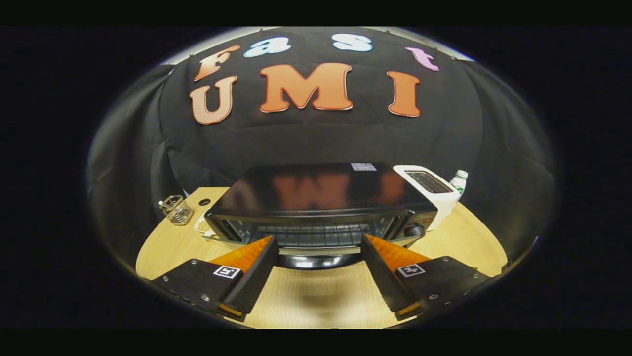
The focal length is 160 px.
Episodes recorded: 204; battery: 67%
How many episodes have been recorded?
204 episodes have been recorded.
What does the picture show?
A wide-angle view of a two-fingered gripper facing a dark, boxy appliance on a wooden table, with large letters on a black curtain behind.
Which one is more distant from the lens: the white pop-up toaster near (434, 190) or point (336, 146)?
point (336, 146)
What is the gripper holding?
Nothing, it's open
What distance is point (368, 99) from the camera at?
56.6 cm
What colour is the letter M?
Orange
